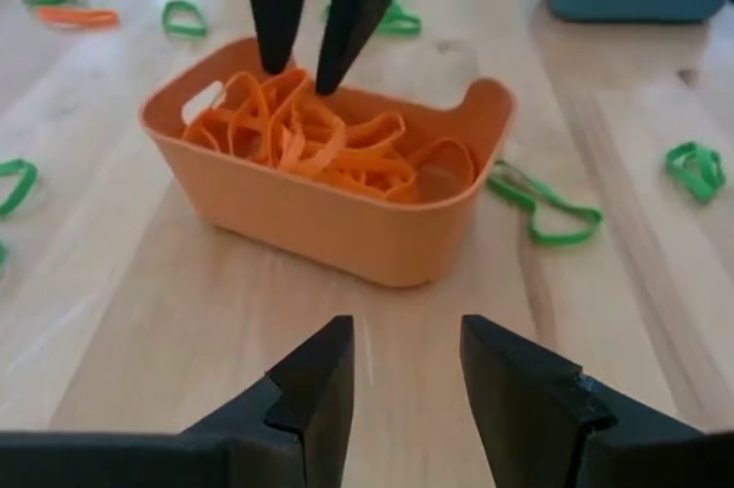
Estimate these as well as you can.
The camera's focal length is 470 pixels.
Does the TCP fall short of the orange basket at (332,172) after 7.2cm along its heading? True or false? -> true
What translation, sideways and vertical only, points the jaws at the orange basket at (332,172), in centimeters? -> 2.5cm left, then 2.1cm up
